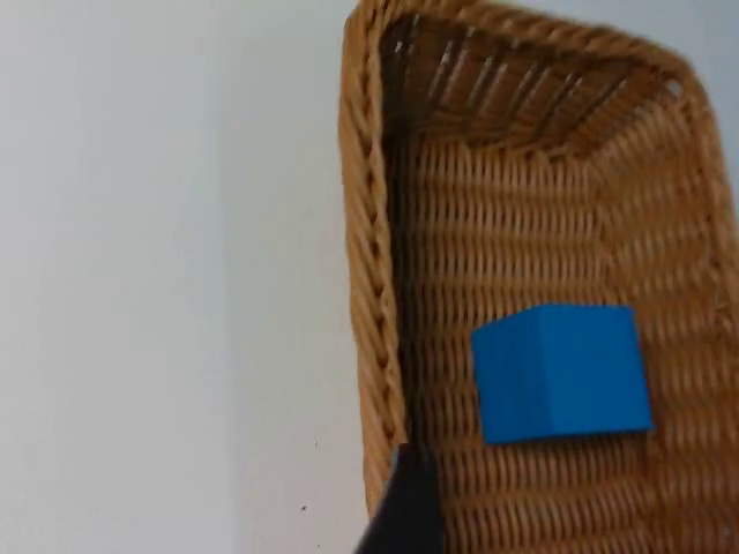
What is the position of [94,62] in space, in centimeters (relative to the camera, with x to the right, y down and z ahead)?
(-11.5, -9.3, 29.3)

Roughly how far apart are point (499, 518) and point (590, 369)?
0.260ft

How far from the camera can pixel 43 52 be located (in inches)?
11.24

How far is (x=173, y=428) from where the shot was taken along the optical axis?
0.276m

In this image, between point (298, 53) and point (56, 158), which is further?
point (298, 53)

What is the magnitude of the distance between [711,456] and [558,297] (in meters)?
0.099

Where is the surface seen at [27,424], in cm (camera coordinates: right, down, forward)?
(-12.4, 4.8, 25.6)

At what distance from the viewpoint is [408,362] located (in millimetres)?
310

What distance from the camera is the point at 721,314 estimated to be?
1.071ft

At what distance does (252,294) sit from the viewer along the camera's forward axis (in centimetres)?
30.0

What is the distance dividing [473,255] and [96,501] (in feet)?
0.634

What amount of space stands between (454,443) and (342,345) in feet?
0.214

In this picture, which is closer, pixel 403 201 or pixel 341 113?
pixel 341 113

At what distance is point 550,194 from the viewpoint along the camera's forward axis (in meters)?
0.370

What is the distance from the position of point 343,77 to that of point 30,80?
0.125 m

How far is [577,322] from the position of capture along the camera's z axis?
28.8 cm

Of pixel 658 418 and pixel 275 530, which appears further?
pixel 658 418

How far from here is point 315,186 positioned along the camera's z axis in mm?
325

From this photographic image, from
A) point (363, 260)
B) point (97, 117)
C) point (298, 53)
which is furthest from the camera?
point (298, 53)

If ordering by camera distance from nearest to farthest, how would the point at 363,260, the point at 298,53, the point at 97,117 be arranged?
the point at 363,260 < the point at 97,117 < the point at 298,53

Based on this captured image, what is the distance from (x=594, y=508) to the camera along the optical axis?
331 millimetres

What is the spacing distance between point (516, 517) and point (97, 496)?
0.572 ft

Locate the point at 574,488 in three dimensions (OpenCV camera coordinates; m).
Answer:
(0.093, 0.092, 0.329)
